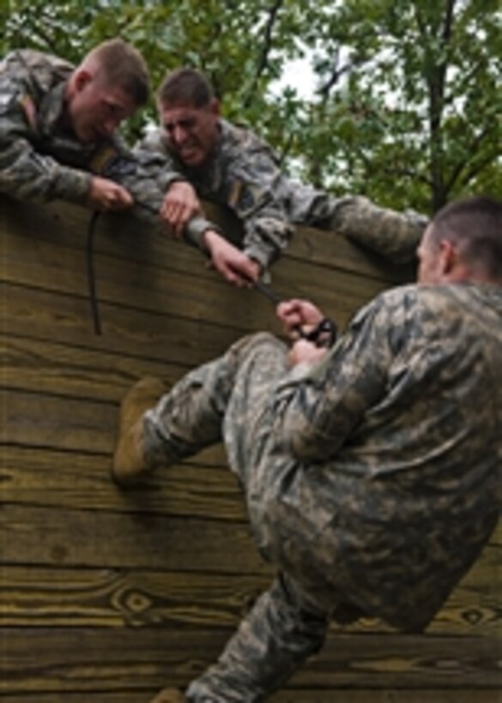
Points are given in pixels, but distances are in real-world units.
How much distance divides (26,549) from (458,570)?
114 centimetres

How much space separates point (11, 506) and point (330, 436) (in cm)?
98

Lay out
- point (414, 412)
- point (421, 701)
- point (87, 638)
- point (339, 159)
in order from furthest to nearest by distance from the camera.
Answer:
1. point (339, 159)
2. point (421, 701)
3. point (87, 638)
4. point (414, 412)

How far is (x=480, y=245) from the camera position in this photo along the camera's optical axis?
2.96 meters

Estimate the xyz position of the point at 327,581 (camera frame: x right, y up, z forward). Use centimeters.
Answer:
(19, -56, 304)

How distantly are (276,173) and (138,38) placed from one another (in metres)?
3.62

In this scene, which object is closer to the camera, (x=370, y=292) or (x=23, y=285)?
(x=23, y=285)

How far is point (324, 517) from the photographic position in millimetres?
2936

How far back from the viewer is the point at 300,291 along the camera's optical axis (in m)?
4.28

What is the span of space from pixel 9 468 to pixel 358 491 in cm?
101

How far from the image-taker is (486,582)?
4.54 metres

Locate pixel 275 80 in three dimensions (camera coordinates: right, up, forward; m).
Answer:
(0.21, 2.35, 10.74)

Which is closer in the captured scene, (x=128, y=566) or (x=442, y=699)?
(x=128, y=566)

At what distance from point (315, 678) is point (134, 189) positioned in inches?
64.0

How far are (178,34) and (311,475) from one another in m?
5.48

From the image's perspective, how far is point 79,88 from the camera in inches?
151

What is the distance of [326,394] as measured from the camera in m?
2.82

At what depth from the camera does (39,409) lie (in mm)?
3469

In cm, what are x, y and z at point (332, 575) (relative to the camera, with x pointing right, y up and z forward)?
(20, -54, 298)

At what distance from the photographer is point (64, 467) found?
137 inches

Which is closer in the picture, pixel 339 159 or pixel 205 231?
pixel 205 231

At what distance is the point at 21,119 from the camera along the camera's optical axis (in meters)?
3.66

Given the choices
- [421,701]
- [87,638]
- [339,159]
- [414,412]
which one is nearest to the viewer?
[414,412]
